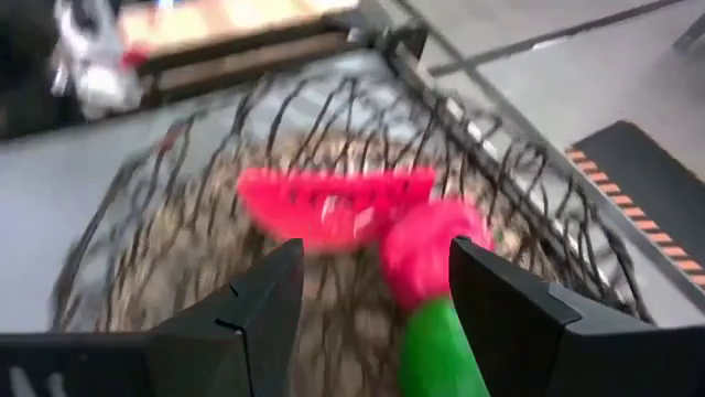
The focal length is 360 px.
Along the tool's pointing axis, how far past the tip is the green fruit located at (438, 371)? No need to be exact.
5 centimetres

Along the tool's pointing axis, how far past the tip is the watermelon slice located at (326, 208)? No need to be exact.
13 centimetres

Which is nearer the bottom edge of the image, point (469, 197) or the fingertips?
the fingertips

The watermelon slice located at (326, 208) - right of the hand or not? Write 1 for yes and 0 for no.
0

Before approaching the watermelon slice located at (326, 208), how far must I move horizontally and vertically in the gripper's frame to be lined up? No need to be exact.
3 centimetres to the left, then 4 centimetres down

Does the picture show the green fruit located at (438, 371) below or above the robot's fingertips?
below

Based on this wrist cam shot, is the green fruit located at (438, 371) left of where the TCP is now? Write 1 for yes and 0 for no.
0

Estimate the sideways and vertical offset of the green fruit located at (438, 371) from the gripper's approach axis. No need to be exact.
4 centimetres to the right, then 10 centimetres down

